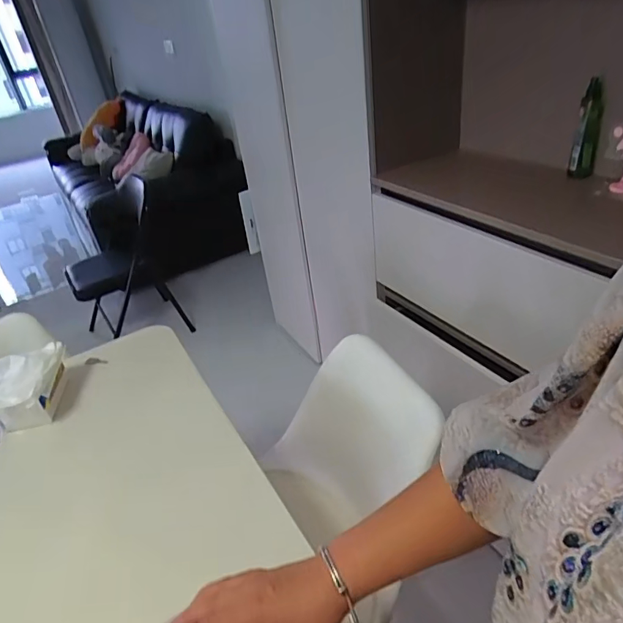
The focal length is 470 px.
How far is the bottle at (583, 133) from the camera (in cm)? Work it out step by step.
Endpoints: (597, 76), (578, 178)
Physical size ≈ 21.9 cm
Size in pixels = √((597 − 578)² + (178 − 76)²) = 104 px
Distance from the camera = focal length × physical size / size in pixels = 470 × 21.9 / 104 = 99.0 cm
